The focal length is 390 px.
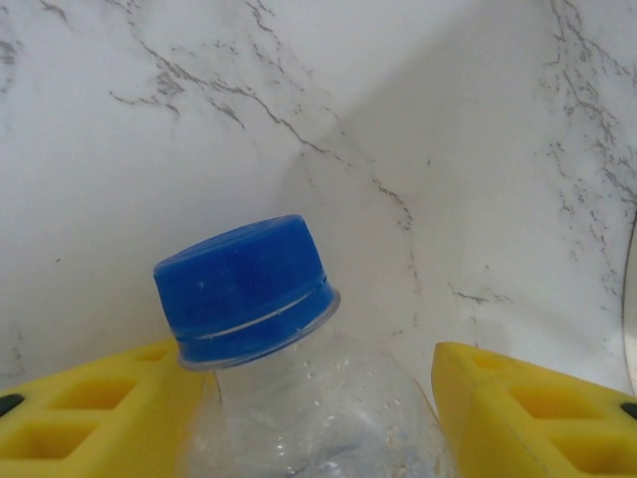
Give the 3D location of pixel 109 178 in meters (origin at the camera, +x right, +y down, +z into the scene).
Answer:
(-0.045, -0.013, 0.084)

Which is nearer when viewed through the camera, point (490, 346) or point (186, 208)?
point (186, 208)

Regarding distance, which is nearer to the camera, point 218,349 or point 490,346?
point 218,349

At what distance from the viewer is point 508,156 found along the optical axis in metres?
0.118

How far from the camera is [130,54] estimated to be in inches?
3.22

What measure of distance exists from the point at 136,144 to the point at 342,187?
0.164ft

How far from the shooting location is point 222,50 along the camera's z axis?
88mm

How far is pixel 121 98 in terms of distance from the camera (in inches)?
3.26

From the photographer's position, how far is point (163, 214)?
89 millimetres

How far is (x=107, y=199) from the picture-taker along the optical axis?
8.5 centimetres

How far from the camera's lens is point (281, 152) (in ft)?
0.314

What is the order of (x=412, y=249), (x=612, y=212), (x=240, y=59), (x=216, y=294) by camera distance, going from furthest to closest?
1. (x=612, y=212)
2. (x=412, y=249)
3. (x=240, y=59)
4. (x=216, y=294)

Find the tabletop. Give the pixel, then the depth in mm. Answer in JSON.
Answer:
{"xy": [448, 149], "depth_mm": 111}

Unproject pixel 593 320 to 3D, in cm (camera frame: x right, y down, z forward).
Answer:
(10.3, 3.1, 14.3)

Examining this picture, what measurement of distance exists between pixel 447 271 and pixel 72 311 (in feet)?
0.326

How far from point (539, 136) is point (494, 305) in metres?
0.055

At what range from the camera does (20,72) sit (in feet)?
0.251

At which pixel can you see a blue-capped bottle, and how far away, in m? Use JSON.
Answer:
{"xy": [244, 279], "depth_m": 0.064}

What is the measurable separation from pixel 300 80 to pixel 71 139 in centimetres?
5.2
